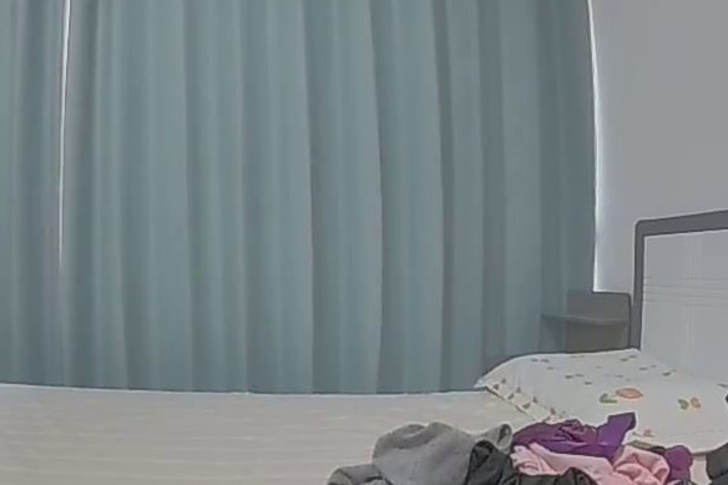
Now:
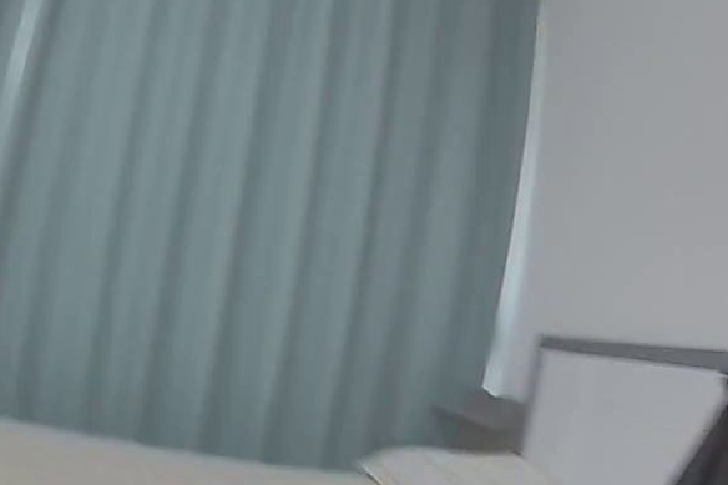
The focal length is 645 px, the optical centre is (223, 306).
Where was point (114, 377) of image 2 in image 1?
[219, 335]
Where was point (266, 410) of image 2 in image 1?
[375, 343]
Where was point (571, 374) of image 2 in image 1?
[674, 254]
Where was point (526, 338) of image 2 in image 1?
[622, 229]
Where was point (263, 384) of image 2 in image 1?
[365, 315]
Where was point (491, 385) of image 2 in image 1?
[596, 283]
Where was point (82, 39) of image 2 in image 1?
[125, 10]
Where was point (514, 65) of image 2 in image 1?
out of view
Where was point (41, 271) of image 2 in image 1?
[128, 242]
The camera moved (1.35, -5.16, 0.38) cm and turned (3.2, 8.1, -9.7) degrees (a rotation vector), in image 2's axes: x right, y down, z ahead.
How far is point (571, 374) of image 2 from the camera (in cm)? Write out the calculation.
Same point in image 1: (674, 254)
Lens distortion: too large to triangulate
Estimated depth: about 152.6 cm
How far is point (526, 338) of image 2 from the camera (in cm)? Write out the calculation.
Same point in image 1: (622, 229)
Lens distortion: too large to triangulate
Estimated depth: about 186.4 cm
